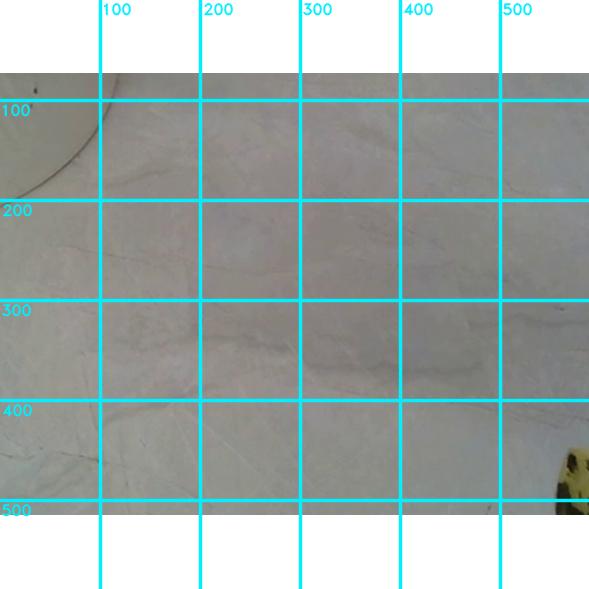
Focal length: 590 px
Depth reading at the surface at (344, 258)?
335mm
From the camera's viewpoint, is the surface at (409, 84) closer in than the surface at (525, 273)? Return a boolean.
false
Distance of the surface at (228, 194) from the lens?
352mm
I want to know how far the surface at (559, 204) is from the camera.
348mm
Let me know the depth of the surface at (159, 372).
309mm
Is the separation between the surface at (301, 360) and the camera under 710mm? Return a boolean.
true
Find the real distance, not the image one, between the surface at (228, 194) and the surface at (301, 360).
112mm
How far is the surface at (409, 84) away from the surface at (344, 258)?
136mm
